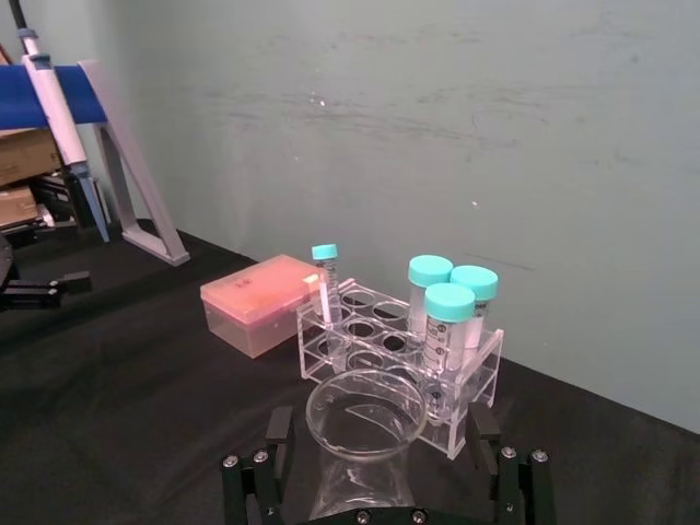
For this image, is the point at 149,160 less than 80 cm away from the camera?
Nope
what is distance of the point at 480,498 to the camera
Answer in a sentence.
In this image, the depth of the point at 480,498 is roughly 29.1 cm.
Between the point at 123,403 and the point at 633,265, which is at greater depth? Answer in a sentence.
Looking at the point at 123,403 and the point at 633,265, the one further back is the point at 633,265.
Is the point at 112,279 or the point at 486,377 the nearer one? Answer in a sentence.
Of the point at 112,279 and the point at 486,377, nearest the camera position is the point at 486,377.
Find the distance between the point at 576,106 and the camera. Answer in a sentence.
The camera is separated from the point at 576,106 by 54.9 cm.
